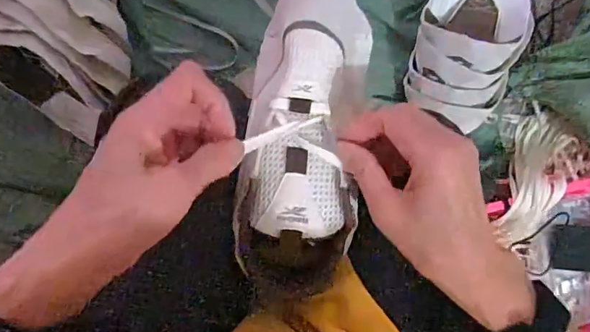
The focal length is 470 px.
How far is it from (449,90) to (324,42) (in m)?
0.409

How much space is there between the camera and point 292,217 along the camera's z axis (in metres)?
0.340

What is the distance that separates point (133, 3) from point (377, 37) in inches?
15.73

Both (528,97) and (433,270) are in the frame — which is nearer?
(433,270)

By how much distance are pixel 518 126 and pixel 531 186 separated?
0.576 ft

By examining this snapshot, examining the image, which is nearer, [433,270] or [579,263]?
[433,270]

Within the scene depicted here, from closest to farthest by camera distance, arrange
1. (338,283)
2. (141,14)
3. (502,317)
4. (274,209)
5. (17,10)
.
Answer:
(502,317) < (274,209) < (338,283) < (17,10) < (141,14)

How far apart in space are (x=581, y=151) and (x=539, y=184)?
200mm

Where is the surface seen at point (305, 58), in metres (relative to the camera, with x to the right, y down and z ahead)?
(0.009, -0.078, 0.345)

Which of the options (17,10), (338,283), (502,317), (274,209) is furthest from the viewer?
(17,10)

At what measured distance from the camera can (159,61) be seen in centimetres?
83.2

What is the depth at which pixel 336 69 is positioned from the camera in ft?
1.162

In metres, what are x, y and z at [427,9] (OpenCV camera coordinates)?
(0.213, -0.252, 0.729)

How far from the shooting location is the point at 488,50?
0.683m

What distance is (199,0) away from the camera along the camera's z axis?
2.702 ft

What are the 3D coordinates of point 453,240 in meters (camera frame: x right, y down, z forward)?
(0.102, 0.048, 0.291)

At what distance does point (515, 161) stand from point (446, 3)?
30.6 centimetres

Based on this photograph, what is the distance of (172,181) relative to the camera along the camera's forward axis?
27.8cm

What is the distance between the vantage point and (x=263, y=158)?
0.341 meters

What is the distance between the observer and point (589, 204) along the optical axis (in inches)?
30.81

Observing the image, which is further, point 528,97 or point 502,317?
point 528,97

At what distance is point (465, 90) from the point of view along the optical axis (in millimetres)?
697

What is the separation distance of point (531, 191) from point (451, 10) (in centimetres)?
31.9
